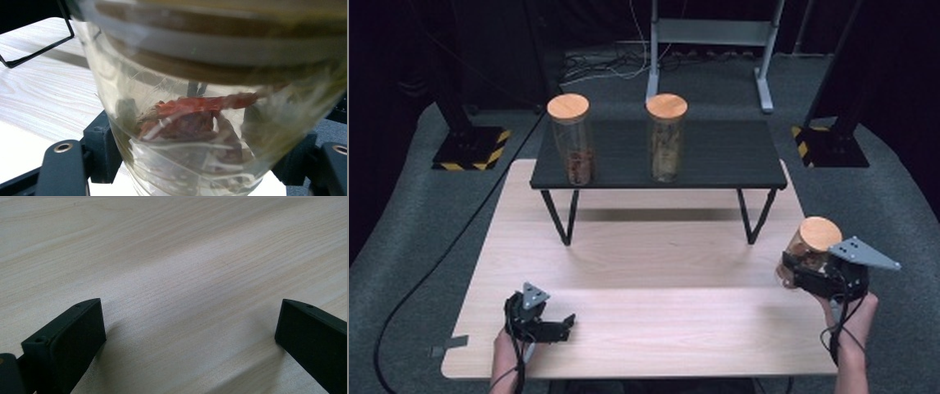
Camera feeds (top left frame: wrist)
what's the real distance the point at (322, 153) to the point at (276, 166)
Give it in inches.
0.7 inches

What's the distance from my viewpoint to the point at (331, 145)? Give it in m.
0.064 meters

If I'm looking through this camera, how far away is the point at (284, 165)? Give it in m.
0.072 meters

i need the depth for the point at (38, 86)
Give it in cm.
37.5 centimeters

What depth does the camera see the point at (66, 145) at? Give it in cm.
6.5 centimeters

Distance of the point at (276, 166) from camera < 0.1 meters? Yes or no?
Yes

